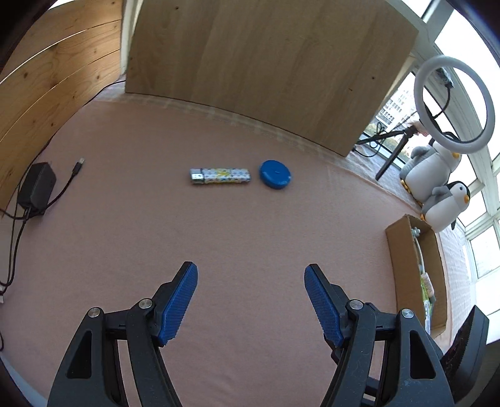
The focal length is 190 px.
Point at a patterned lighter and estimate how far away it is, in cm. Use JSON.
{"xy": [220, 177], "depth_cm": 26.4}
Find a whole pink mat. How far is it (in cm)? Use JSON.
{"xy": [237, 238], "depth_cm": 23.9}
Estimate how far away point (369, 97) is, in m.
0.307
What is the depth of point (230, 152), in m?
0.310
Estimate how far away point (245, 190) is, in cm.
28.0
